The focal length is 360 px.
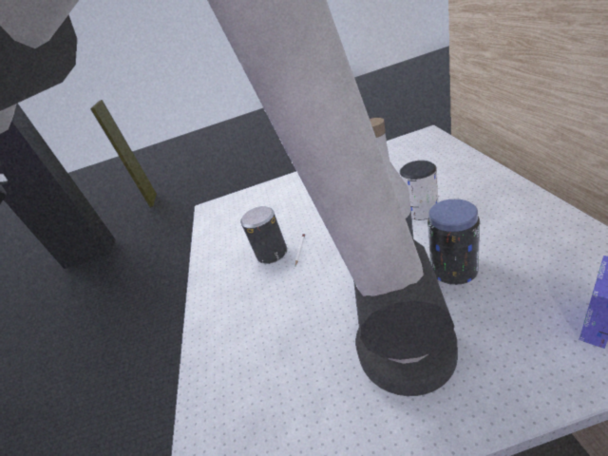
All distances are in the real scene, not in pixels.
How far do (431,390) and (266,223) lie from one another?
0.419m

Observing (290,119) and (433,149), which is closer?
(290,119)

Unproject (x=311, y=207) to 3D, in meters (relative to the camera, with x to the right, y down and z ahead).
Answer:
(0.018, -0.053, 0.932)

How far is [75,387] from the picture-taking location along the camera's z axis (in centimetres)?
172.4

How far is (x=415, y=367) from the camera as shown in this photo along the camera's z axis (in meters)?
0.480

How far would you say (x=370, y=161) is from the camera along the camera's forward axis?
12.87 inches

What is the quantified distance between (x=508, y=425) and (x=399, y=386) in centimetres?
13.0

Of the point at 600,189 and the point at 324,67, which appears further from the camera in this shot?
the point at 600,189

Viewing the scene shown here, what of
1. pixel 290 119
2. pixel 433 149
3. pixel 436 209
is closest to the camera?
pixel 290 119

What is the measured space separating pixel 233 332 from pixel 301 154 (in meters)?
0.445

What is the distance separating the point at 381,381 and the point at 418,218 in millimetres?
391

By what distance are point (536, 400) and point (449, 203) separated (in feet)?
0.958

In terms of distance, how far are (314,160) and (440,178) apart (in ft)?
2.164

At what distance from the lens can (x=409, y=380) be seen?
0.468 meters

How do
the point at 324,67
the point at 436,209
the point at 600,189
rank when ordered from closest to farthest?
the point at 324,67 < the point at 436,209 < the point at 600,189

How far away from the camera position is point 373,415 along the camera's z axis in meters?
0.479

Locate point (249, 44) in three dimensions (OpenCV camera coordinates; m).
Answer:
(-0.040, -0.136, 0.266)

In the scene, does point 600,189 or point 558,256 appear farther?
point 600,189

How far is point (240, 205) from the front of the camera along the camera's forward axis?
3.405ft

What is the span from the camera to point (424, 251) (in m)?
0.482

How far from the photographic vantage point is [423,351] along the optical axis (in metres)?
0.443

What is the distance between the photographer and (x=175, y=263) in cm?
234.5

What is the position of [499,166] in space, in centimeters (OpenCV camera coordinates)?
(46.8, -14.7, 86.1)
